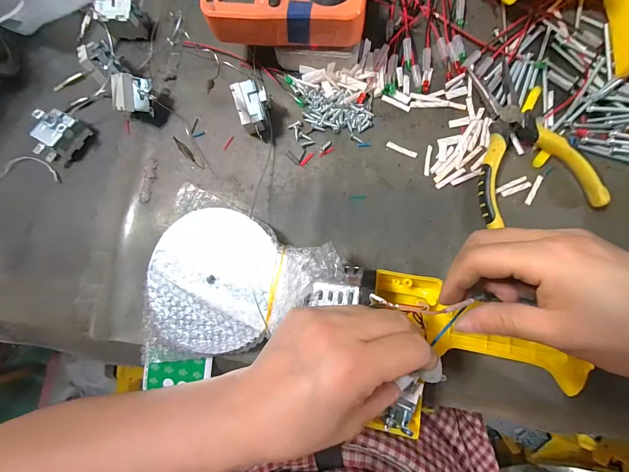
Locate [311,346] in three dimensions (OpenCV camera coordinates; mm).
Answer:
(-2, 60, 164)

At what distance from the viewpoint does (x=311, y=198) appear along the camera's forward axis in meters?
0.278

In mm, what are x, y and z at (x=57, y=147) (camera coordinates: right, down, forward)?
(-238, -82, 281)

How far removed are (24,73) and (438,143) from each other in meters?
0.429

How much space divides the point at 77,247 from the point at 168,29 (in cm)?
23.2

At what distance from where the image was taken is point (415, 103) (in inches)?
10.99

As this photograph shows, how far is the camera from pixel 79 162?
0.979 feet

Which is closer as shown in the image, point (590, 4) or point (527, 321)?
point (527, 321)

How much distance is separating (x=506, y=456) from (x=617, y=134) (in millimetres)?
1012

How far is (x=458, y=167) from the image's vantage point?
0.268m

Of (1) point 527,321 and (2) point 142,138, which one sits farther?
(2) point 142,138

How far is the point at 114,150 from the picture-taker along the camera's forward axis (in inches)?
11.72

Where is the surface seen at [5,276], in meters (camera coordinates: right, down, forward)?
(-0.283, 0.038, 0.278)

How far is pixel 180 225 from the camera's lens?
26.1 centimetres

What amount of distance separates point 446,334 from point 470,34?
269 millimetres

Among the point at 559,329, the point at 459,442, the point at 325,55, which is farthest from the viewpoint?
the point at 459,442

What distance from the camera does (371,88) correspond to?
27.9cm

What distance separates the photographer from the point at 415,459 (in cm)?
28.3

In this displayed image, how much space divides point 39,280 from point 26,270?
0.013 metres

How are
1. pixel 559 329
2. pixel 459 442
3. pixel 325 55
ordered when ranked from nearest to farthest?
pixel 559 329 → pixel 325 55 → pixel 459 442

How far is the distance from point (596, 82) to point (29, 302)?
554mm

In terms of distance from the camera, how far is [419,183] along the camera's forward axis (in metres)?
0.272

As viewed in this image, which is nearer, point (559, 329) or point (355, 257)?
point (559, 329)
